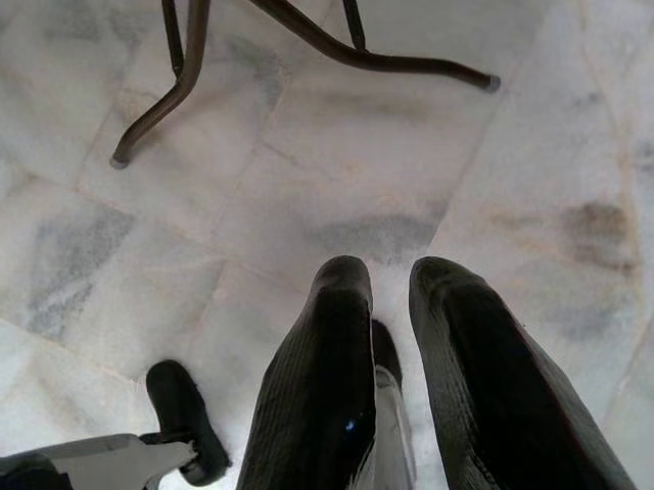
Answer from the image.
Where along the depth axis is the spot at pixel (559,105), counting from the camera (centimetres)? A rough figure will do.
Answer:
66 cm.
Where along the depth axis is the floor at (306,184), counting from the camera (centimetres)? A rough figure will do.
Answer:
68 cm.
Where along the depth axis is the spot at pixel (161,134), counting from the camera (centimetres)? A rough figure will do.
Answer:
73 cm.
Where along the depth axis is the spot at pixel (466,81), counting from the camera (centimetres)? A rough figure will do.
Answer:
63 cm.
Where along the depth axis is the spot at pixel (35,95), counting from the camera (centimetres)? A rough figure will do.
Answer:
80 cm.
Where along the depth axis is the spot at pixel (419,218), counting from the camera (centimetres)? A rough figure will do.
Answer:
66 cm.
